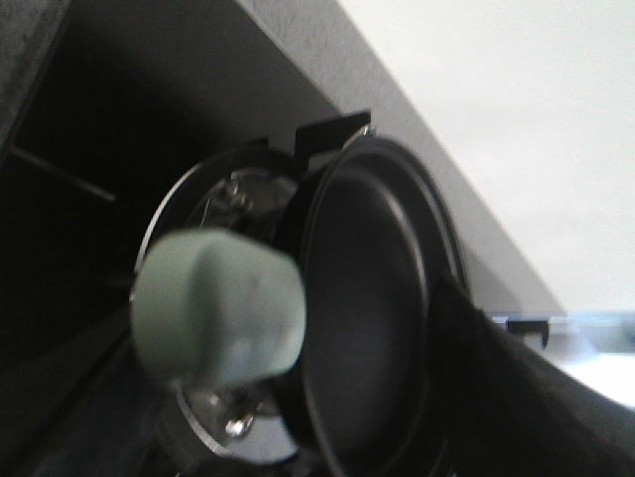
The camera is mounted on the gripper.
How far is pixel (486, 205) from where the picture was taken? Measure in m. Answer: Looking through the camera, pixel (486, 205) is about 0.707 m away.
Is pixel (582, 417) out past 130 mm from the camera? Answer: No.
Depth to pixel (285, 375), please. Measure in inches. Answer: Pixel (285, 375) is at a depth of 6.5 in.
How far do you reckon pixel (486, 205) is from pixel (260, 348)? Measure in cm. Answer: The distance from pixel (486, 205) to pixel (260, 348) is 66.0 cm.
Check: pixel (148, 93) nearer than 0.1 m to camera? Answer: No.
